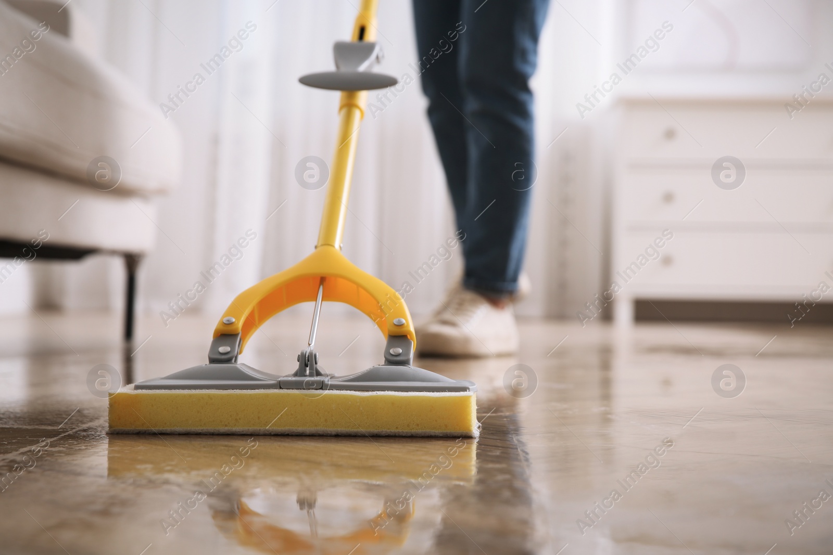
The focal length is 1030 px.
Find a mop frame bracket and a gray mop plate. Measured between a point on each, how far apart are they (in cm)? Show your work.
Mop frame bracket: pixel (306, 291), depth ≈ 85.1 cm
Gray mop plate: pixel (309, 383), depth ≈ 75.1 cm
Difference in the image plane ≈ 6.7 cm
Depth difference = 85.1 − 75.1 = 10.0 cm
Total distance = √(difference in the image plane² + depth difference²) = √(6.7² + 10.0²) = 12.0 cm
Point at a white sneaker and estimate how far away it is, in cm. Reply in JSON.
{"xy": [468, 328], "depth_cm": 131.1}
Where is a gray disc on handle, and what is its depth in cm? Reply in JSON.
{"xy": [348, 80], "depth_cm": 88.1}
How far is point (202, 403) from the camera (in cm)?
75.3
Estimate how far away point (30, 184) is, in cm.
120.0
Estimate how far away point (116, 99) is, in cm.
131.0
